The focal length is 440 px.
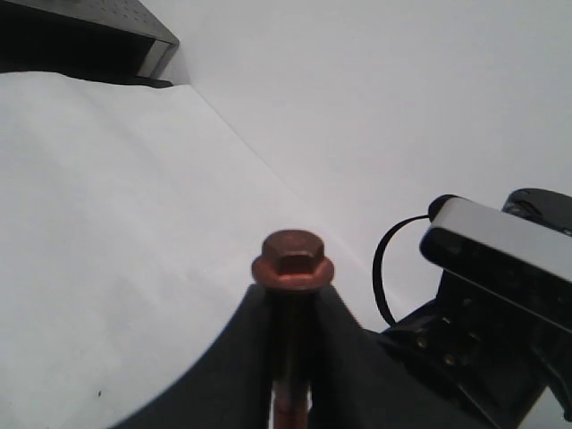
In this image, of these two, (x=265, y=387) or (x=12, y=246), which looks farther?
(x=12, y=246)

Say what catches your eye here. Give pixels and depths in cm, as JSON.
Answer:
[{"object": "copper bolt", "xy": [291, 261], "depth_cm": 9.9}]

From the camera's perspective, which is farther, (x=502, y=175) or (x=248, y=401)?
(x=502, y=175)

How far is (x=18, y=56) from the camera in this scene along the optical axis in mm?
537

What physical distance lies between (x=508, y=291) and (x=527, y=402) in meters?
0.05

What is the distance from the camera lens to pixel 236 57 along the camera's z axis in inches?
29.72

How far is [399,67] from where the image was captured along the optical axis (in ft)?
2.13

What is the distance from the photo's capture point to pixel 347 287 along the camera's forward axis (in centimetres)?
64.4

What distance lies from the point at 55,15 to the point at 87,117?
138mm

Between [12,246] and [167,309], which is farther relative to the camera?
[167,309]

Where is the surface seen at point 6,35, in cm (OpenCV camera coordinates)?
(-31.9, -18.2, 50.6)

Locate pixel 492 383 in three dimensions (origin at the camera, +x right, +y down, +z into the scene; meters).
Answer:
(0.078, 0.071, 0.169)

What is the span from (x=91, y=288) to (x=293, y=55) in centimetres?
49.7

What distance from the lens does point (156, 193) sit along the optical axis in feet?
1.65

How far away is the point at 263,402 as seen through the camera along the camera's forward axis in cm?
8.5

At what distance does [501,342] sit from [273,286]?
0.12 meters

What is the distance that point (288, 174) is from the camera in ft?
2.50

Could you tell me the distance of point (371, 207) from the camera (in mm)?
711
